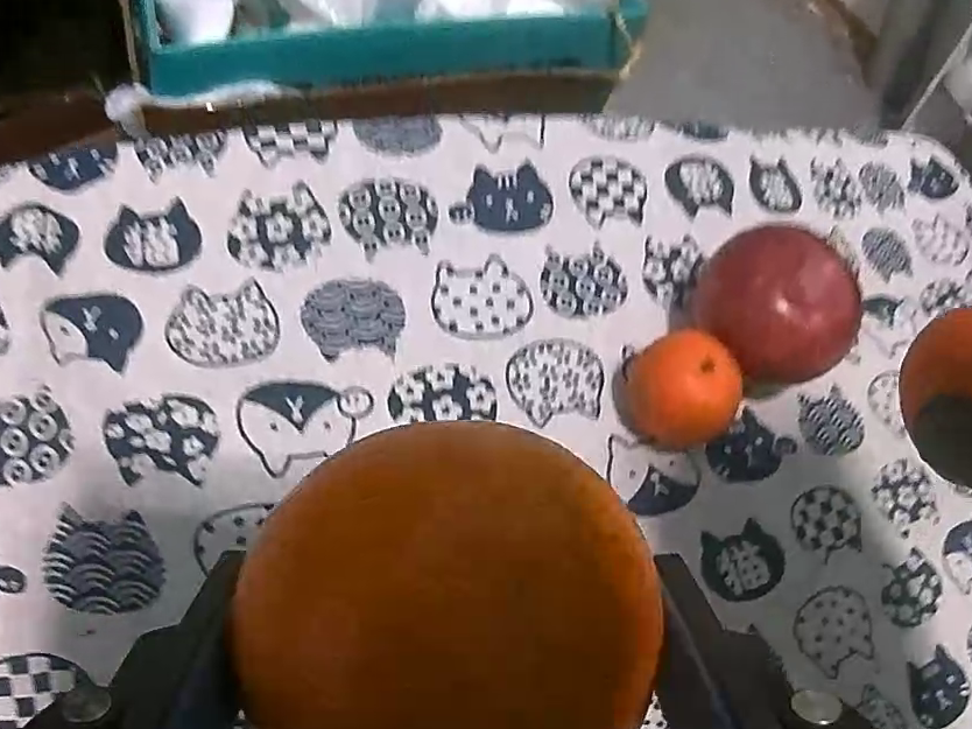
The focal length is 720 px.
would the small tangerine be more than 9.6 centimetres across
(Y/N)
N
Which is closest to the camera between the red apple and the teal box? Use a full sentence.
Measured from the camera, the closer of the red apple and the teal box is the red apple.
What is the distance between the camera and the small tangerine in centimeters? Round it. Use a full sentence.
The distance from the camera to the small tangerine is 25 centimetres.
